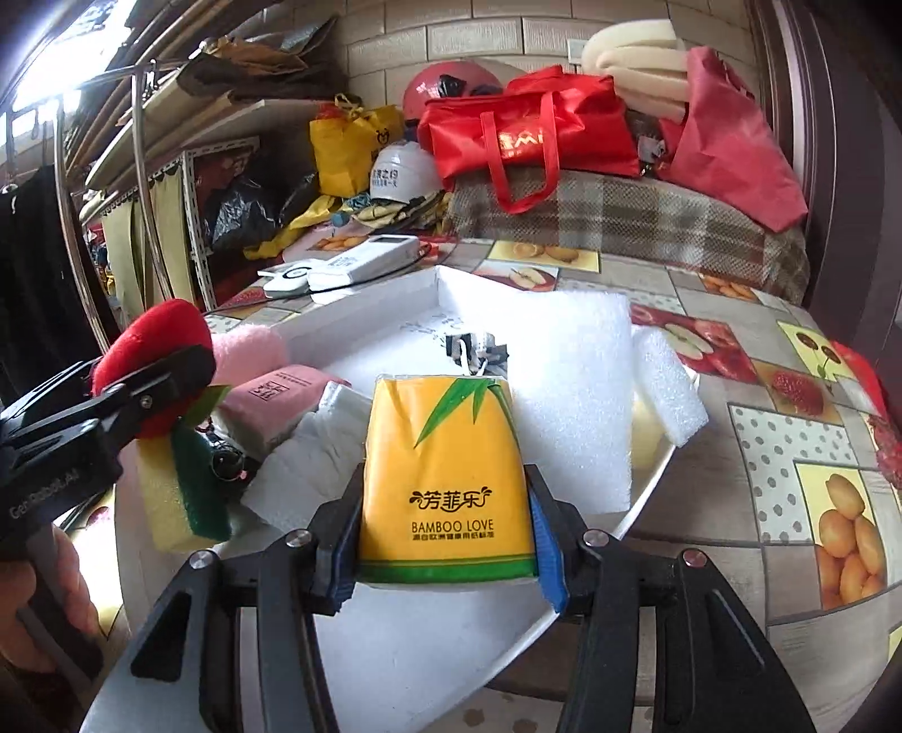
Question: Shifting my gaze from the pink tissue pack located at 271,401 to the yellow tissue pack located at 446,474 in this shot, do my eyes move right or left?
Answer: right

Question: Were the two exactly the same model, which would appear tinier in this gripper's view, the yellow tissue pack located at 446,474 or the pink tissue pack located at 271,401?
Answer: the pink tissue pack

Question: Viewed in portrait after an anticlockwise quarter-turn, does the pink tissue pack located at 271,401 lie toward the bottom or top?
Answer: bottom

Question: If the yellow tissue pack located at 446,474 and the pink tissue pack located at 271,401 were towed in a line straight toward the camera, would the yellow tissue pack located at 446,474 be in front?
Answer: yes

